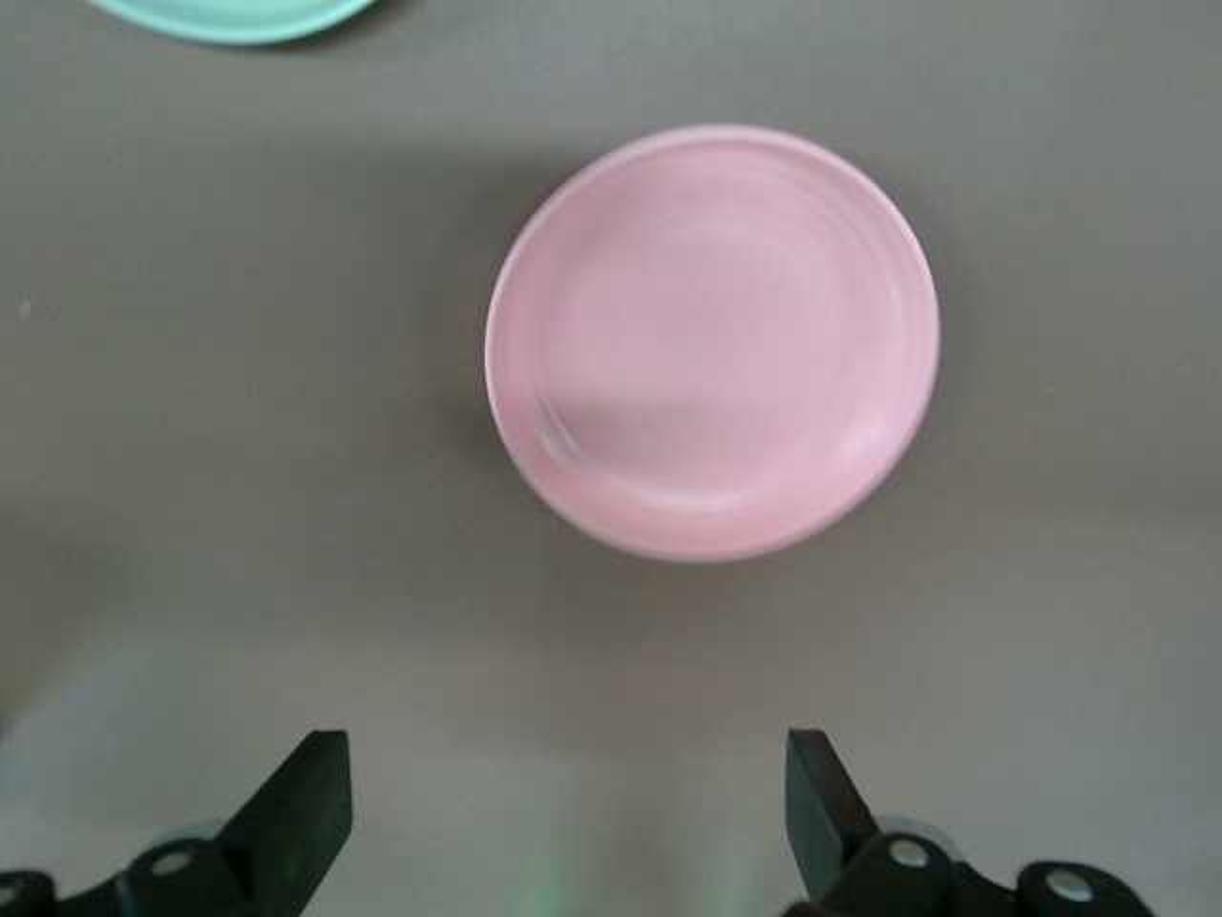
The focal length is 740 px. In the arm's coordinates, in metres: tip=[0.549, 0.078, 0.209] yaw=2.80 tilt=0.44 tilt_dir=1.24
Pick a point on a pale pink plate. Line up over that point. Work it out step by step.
Pale pink plate: pixel (711, 344)
Spot straight below the gripper: (589, 371)
Error right in the image ≈ 0.057 m
Error up in the image ≈ 0.012 m
Image right, in the arm's axes = (cos(yaw), sin(yaw)) = (cos(2.80), sin(2.80)) = (-0.942, 0.335)
Image up, in the arm's axes = (-sin(yaw), cos(yaw)) = (-0.335, -0.942)
Move = error right × image right + error up × image up = 0.057 × (-0.942, 0.335) + 0.012 × (-0.335, -0.942) = (-0.058, 0.008) m
Target = tip + move = (0.549, 0.078) + (-0.058, 0.008) = (0.491, 0.086) m
Length of the move = √((-0.058)² + 0.008²) = 0.059 m
Lined up to begin with (within 0.02 m)? 0.059 ≥ 0.02, so no
